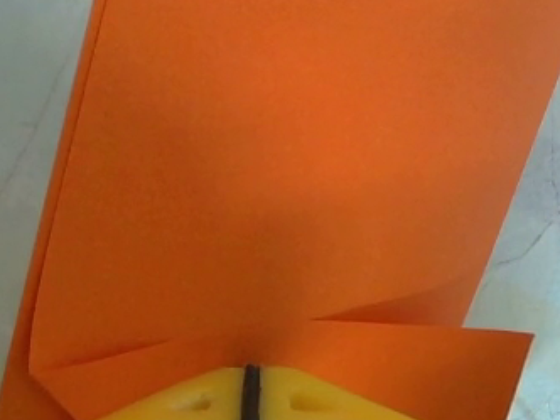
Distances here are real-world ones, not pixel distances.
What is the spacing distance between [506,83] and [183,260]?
7.1 cm

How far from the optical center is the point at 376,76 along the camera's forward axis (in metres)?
0.09

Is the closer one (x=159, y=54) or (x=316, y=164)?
(x=159, y=54)

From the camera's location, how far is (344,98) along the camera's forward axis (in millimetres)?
87

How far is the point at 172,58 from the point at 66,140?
1.3 centimetres

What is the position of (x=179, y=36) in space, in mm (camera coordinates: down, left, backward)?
(-17, 10, -64)

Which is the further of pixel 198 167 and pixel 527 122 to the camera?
pixel 527 122

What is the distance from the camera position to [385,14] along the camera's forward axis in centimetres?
8.6

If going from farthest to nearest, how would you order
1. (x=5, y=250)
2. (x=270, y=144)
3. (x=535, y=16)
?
(x=535, y=16) > (x=270, y=144) > (x=5, y=250)

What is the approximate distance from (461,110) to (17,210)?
0.247 feet

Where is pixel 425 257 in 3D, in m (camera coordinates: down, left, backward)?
(0.008, -0.026, -0.121)

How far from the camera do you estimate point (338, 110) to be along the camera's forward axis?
8.7cm

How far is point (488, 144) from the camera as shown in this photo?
0.396 feet

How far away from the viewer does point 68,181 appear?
62mm

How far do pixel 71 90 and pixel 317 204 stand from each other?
0.04 meters

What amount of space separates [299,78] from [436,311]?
7.0 cm

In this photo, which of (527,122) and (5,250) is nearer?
(5,250)

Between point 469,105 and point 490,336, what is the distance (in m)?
0.06

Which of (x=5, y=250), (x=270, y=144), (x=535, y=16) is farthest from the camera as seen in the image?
(x=535, y=16)

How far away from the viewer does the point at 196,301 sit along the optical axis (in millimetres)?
82

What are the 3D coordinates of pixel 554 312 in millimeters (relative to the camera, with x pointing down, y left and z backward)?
(28, -76, -191)

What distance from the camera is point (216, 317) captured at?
8.6cm

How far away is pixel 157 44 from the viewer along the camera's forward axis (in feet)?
0.21
